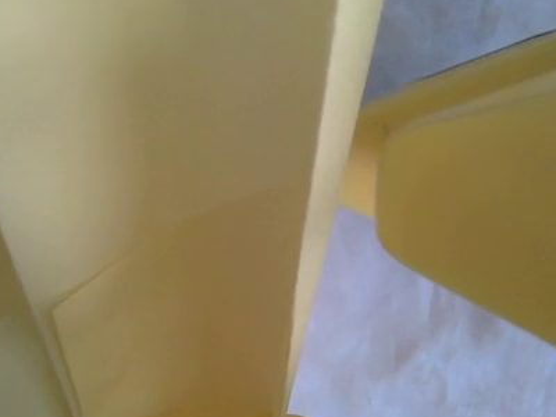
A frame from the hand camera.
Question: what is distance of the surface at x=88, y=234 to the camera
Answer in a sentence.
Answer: The surface at x=88, y=234 is at a depth of 3.5 in.

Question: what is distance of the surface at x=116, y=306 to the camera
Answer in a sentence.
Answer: The surface at x=116, y=306 is at a depth of 3.7 in.

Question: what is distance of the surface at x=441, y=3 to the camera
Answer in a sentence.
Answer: The surface at x=441, y=3 is at a depth of 7.4 in.

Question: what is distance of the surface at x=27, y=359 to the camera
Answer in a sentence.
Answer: The surface at x=27, y=359 is at a depth of 3.4 in.

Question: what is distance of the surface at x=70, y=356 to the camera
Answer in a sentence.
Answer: The surface at x=70, y=356 is at a depth of 3.6 in.

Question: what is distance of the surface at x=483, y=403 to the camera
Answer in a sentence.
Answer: The surface at x=483, y=403 is at a depth of 8.5 in.

